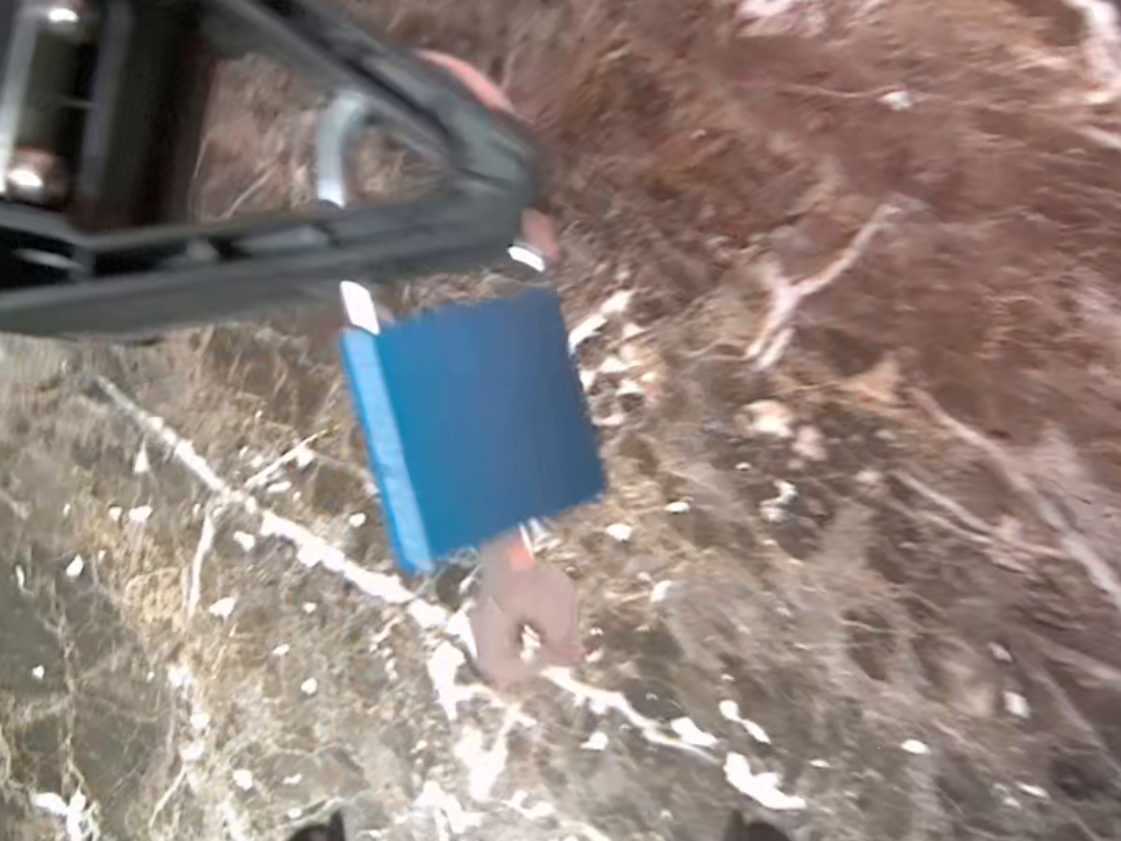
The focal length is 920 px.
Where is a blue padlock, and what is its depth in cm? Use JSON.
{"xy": [467, 383], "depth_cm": 13.7}
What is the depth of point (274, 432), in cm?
35.0
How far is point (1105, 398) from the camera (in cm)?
27.1
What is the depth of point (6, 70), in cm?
11.9
